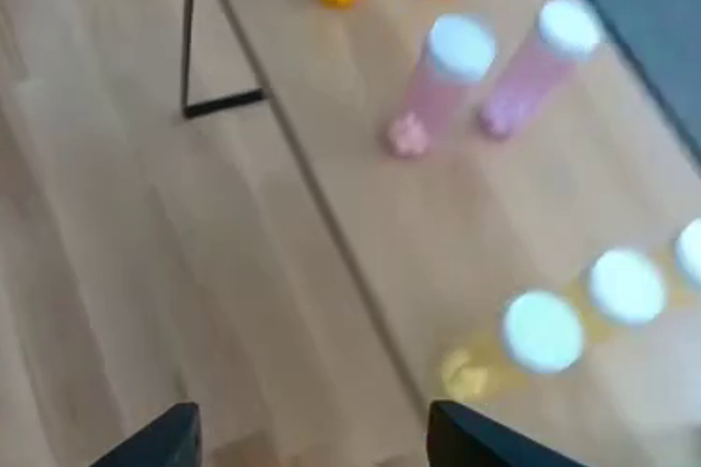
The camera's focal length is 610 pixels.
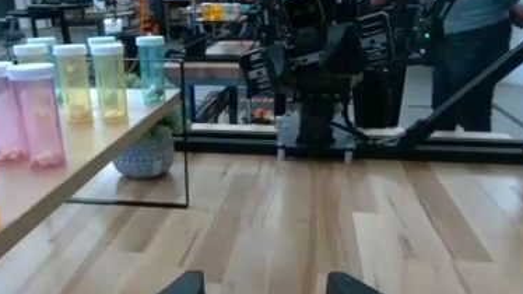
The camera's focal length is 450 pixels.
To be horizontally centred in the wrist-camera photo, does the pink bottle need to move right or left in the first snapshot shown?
left

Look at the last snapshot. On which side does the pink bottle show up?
left

